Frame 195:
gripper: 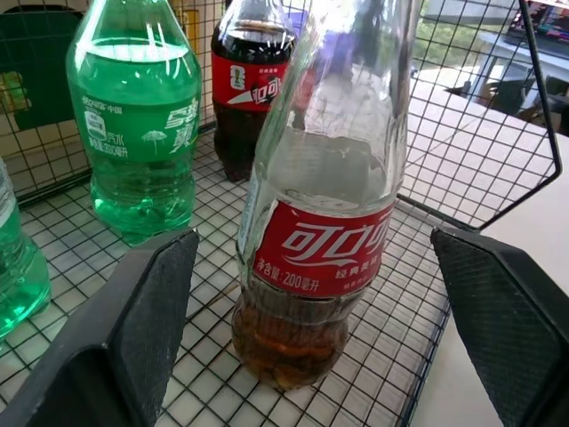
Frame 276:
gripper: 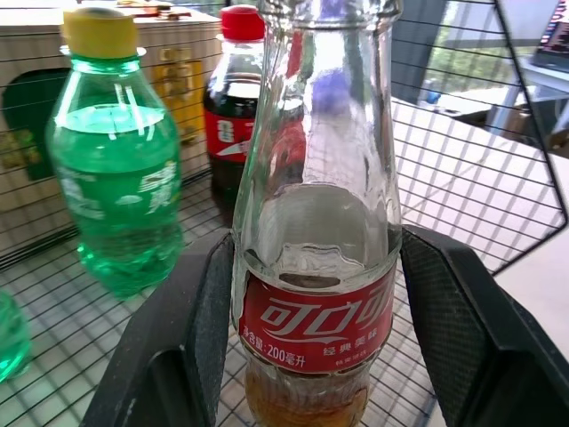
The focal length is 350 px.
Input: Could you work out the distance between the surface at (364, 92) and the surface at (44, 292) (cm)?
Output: roughly 24.3 centimeters
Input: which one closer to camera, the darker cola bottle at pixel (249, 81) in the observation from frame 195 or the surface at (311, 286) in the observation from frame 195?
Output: the surface at (311, 286) in the observation from frame 195
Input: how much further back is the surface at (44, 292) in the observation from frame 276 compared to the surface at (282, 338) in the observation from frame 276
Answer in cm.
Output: roughly 13.6 centimeters
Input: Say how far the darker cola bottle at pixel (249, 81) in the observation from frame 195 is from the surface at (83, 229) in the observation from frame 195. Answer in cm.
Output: roughly 14.6 centimeters
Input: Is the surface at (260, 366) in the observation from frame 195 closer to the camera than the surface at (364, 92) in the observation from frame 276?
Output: no
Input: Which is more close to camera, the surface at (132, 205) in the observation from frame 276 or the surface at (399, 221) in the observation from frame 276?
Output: the surface at (399, 221) in the observation from frame 276
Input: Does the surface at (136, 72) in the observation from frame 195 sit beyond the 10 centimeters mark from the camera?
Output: yes
